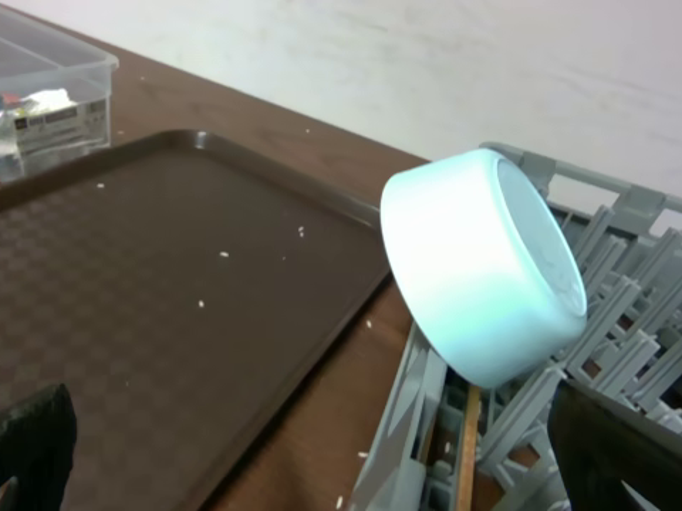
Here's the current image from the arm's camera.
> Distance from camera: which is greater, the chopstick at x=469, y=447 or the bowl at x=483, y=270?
the chopstick
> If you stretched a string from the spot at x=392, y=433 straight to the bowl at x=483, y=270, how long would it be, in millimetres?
80 millimetres
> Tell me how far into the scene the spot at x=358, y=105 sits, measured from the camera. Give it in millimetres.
623 millimetres
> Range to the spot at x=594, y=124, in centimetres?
52.3 centimetres
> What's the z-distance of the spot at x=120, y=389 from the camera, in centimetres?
25.8 centimetres
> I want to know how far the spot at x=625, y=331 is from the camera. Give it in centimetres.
38.9 centimetres
